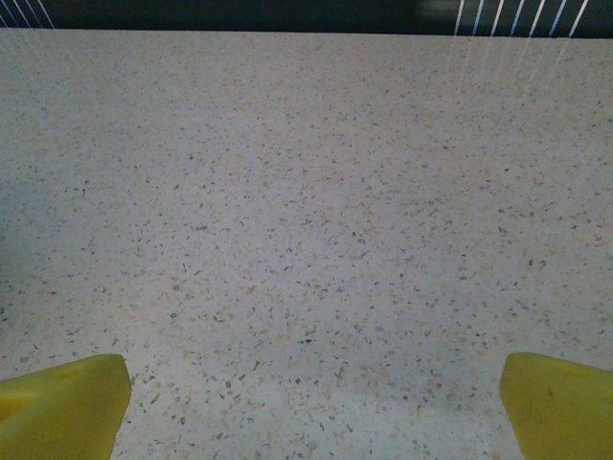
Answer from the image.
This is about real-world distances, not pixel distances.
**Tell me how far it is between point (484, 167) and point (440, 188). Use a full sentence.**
Going straight from point (484, 167) to point (440, 188) covers 3.9 centimetres.

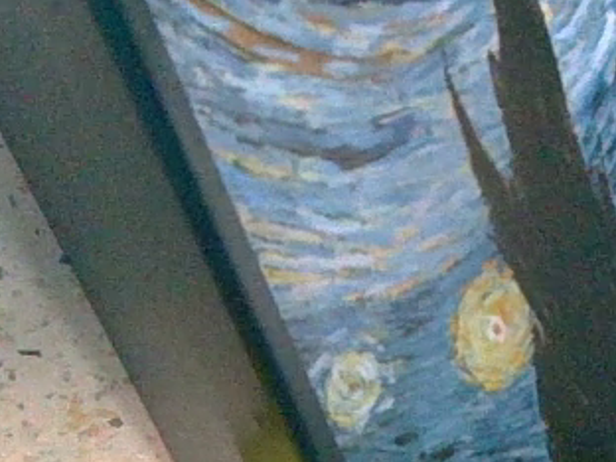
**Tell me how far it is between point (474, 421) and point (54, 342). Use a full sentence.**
Going straight from point (474, 421) to point (54, 342) covers 7.8 centimetres.

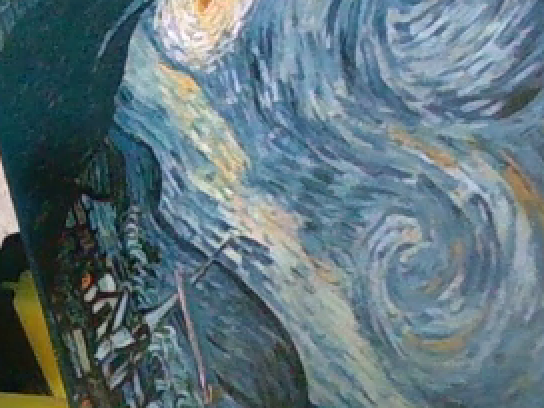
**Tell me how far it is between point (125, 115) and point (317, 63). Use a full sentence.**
Going straight from point (125, 115) to point (317, 63) covers 4.1 centimetres.

